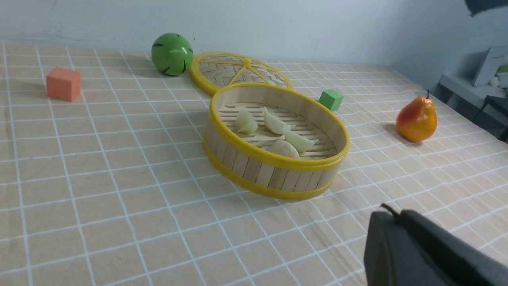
### If a report wrongly lists one of the round bamboo steamer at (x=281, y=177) or the pale dumpling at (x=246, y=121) as the smaller, which one does it list?
The round bamboo steamer.

### A scan reads the image's pixels row by row starting from the bottom. Which does it reach first, the pale dumpling or the round bamboo steamer?
The round bamboo steamer.

### If a sorter got both items wrong, which would it have put in the 'small' bin: the round bamboo steamer or the pale dumpling?
The round bamboo steamer.

